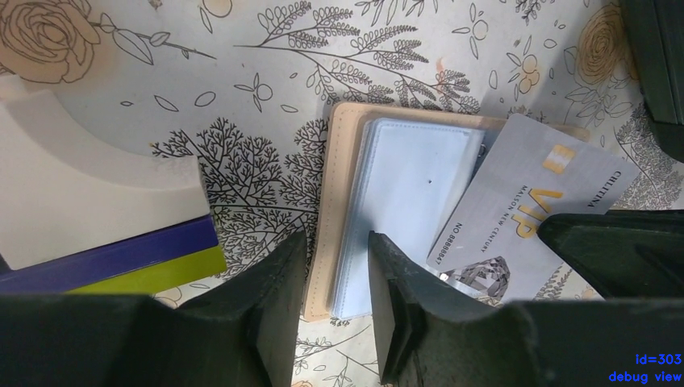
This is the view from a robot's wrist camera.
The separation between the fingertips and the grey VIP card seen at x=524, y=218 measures 3.5 inches.
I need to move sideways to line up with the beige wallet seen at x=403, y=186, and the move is 1.1 inches right.
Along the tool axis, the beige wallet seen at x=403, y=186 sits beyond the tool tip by 0.7 inches.
